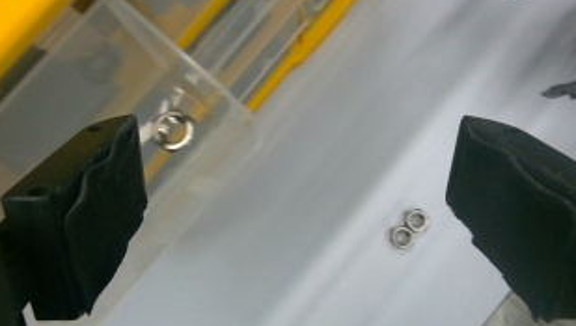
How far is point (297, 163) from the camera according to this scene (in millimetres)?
429

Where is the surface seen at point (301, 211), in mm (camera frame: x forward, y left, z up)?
(421, -13, -50)

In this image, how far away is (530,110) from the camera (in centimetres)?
42.9

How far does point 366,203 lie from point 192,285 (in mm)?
197

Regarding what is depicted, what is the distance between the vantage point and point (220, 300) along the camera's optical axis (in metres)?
0.41

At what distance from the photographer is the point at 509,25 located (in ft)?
1.46

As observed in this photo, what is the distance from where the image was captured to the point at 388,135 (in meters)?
0.43

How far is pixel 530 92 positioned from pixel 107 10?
42.8cm

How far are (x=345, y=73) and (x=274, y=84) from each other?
0.08 metres

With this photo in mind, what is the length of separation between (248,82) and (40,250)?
10.98 inches

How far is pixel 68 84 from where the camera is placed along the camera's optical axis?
0.537 feet

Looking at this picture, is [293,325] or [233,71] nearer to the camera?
[233,71]

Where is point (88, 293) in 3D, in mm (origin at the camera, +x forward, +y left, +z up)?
(76, 38, -25)

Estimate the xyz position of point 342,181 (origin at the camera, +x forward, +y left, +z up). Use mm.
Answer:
(424, -56, -19)

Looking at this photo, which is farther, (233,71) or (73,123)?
(233,71)

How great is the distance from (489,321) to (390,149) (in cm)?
19.1

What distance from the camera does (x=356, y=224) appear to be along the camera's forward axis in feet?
1.37

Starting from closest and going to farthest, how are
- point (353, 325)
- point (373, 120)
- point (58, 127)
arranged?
point (58, 127) < point (353, 325) < point (373, 120)

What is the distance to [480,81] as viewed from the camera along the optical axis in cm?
43.6

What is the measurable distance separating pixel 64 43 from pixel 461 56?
1.328 feet

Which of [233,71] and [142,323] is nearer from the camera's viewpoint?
[233,71]

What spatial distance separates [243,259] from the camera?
0.41m

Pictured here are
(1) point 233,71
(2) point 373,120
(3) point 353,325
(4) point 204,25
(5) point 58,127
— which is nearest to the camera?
(5) point 58,127
